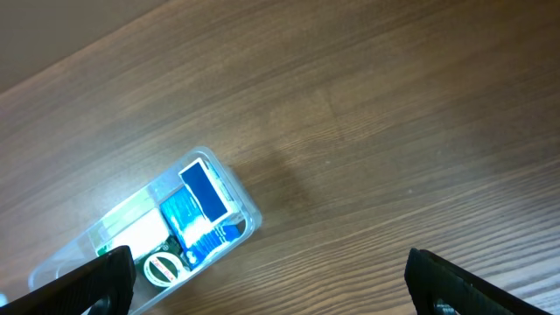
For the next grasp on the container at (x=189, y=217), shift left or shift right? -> left
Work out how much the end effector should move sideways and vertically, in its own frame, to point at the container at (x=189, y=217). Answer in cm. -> 12.9 cm left and 18.0 cm down
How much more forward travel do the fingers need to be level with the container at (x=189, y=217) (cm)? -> approximately 26.4 cm
